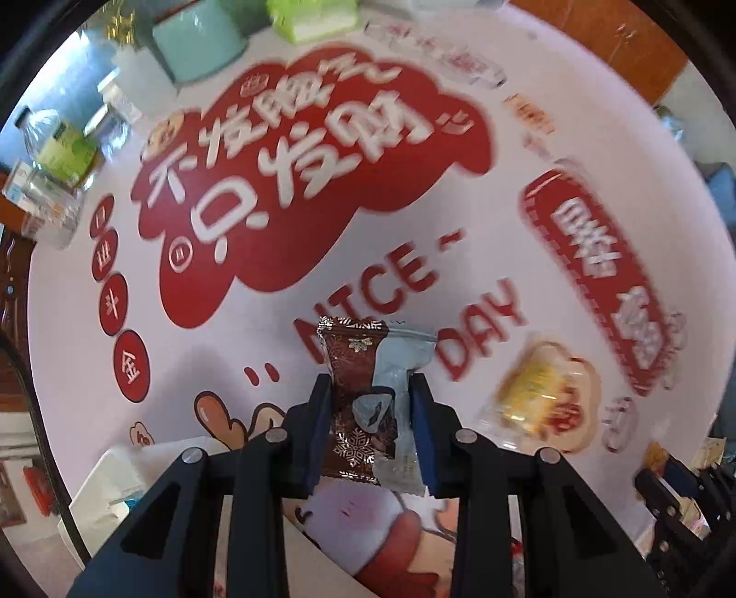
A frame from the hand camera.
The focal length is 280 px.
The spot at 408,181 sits 18.2 cm from the camera.
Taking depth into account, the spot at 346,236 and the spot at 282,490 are 15.0 cm apart.
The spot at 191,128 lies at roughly 21.5 cm from the camera.
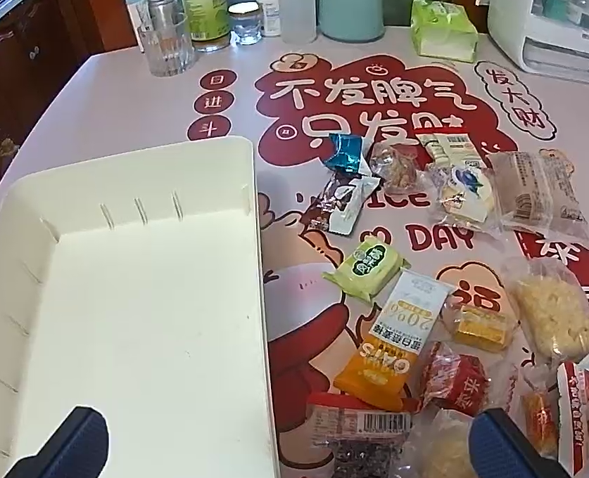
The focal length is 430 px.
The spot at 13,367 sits 30.5 cm from the camera.
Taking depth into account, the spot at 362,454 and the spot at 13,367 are 29.5 cm apart.
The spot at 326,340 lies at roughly 33.1 cm from the camera.
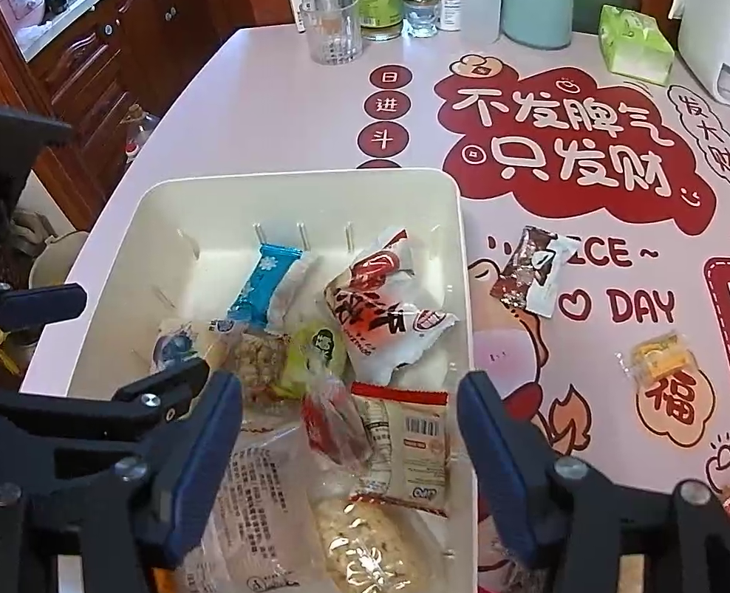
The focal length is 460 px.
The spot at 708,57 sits 44.5 cm from the camera.
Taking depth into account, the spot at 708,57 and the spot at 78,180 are 149.4 cm apart.
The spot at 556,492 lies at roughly 7.5 cm from the camera.
